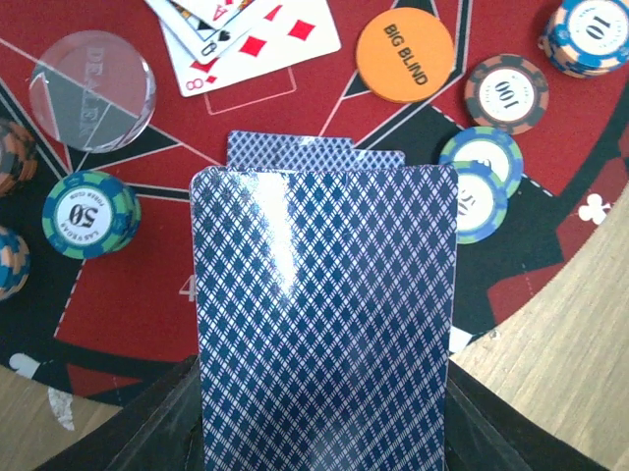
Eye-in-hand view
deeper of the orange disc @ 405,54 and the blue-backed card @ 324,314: the orange disc
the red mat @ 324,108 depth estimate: 19.4 cm
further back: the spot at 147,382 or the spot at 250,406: the spot at 147,382
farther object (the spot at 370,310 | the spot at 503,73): the spot at 503,73
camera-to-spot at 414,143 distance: 19.2 cm
